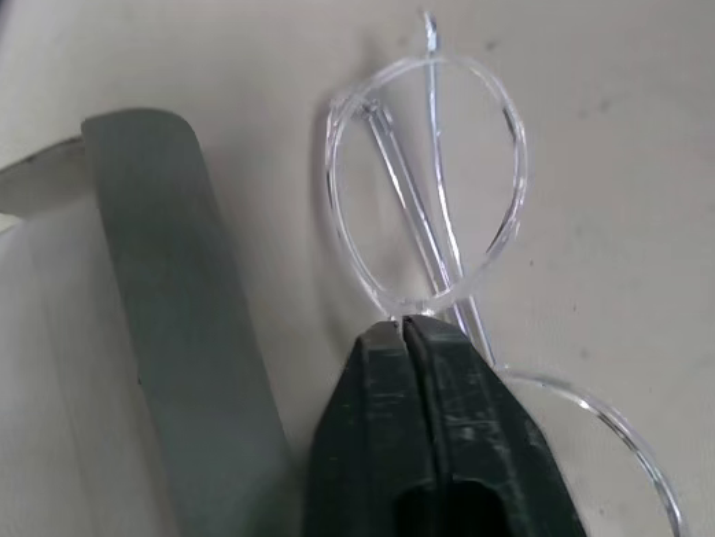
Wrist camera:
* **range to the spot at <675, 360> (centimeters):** 12.2
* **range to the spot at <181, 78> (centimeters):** 15.2
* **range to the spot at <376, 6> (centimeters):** 14.6
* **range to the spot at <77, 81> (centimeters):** 16.0
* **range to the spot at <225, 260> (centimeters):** 11.4
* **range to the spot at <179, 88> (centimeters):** 15.1
